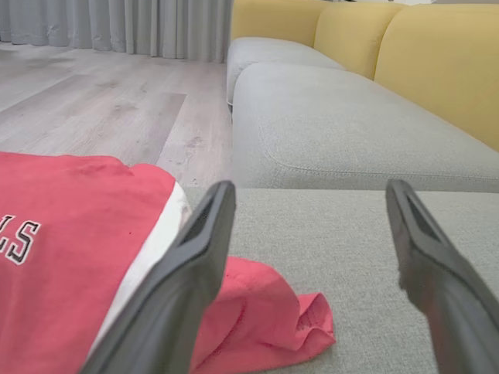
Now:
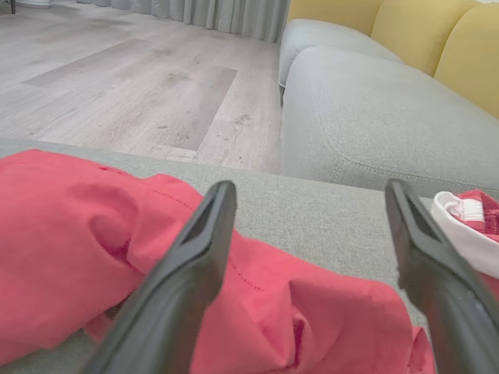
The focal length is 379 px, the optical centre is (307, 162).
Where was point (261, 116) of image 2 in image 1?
[212, 136]
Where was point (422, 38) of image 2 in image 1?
[359, 44]
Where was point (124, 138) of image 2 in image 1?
hidden
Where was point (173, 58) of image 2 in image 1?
[118, 90]
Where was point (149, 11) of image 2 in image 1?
[90, 46]
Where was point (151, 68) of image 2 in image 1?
[96, 102]
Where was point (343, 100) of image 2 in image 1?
[281, 111]
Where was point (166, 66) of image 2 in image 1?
[112, 99]
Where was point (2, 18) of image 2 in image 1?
out of view
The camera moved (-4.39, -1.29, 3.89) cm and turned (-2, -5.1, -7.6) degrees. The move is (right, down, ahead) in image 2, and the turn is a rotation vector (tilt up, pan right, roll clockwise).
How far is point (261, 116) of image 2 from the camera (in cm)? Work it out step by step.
Same point in image 1: (212, 136)
Lens distortion: small
Without the rotation = (212, 136) rotated by (2, 5.1, 7.6) degrees = (252, 113)
Parallax in x = 252 - 261 = -9 px, too small to triangulate
Depth by eye ≈ 165.0 cm
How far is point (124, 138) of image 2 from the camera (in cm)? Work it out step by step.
Same point in image 1: hidden, so can't triangulate
Depth by eye ≈ 118.9 cm
